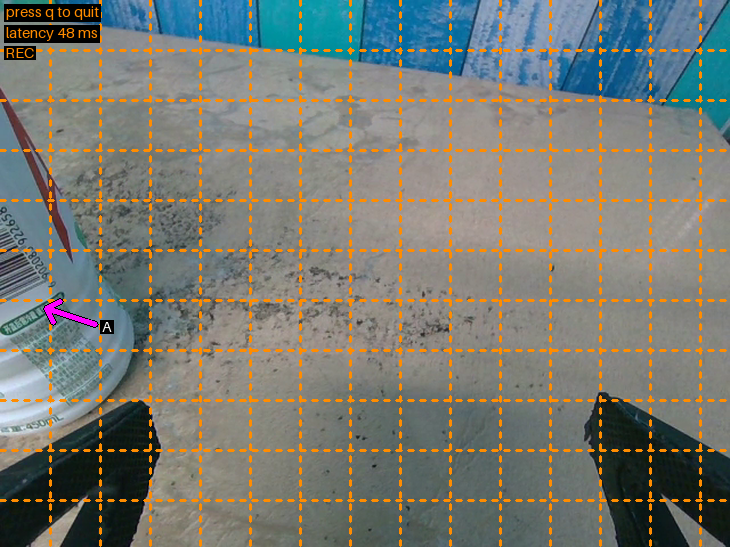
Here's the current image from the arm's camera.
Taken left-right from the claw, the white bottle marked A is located 10.0 centimeters to the left.
